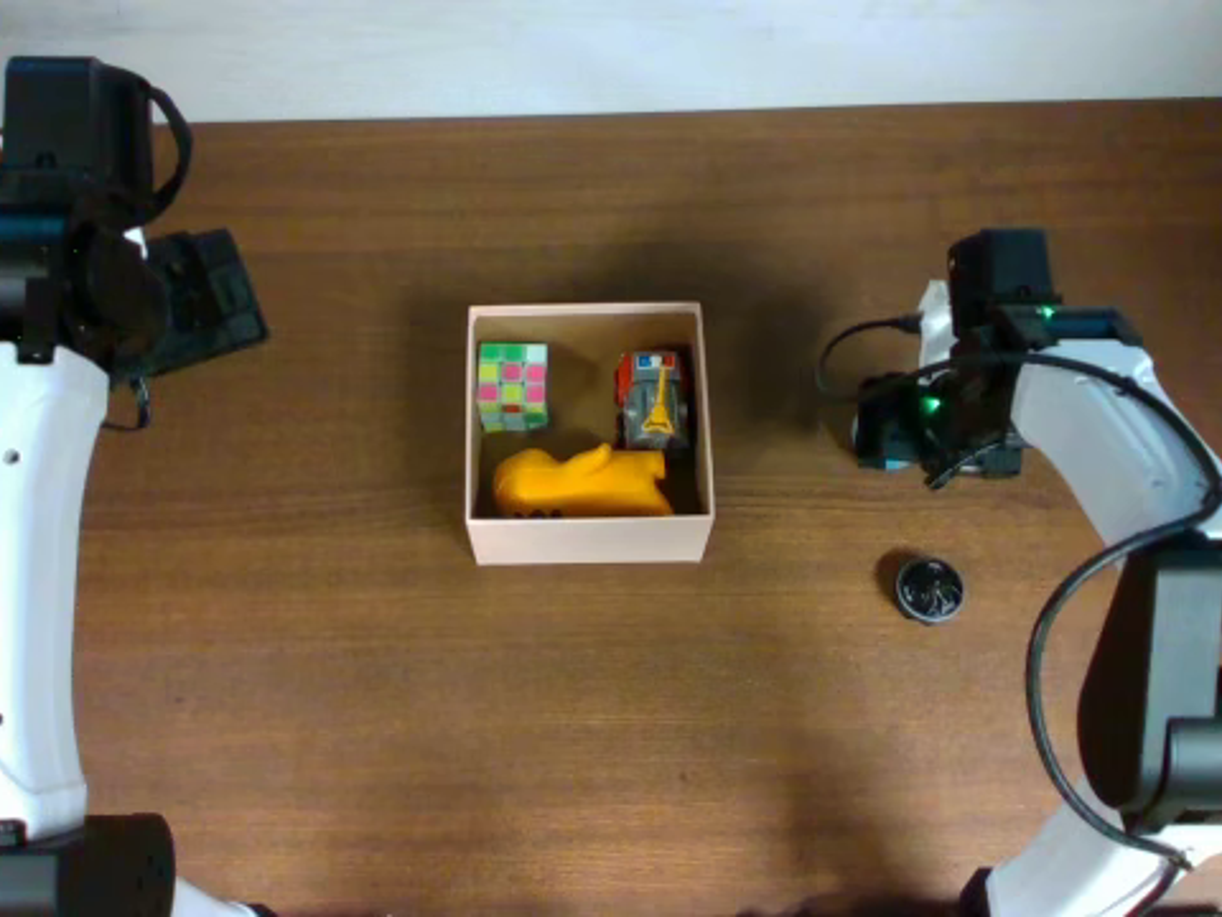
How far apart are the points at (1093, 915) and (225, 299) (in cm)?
56.9
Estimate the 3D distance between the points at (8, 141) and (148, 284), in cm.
8.0
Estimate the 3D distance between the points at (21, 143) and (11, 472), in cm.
15.9
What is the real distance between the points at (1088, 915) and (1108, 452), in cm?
24.5
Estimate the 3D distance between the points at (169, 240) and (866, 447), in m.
0.504
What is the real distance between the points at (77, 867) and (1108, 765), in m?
0.422
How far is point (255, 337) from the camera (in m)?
0.649
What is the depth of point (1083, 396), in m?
0.599
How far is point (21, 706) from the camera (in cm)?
40.8
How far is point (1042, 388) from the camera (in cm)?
63.1
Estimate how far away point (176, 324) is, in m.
0.620
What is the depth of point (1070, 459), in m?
0.607
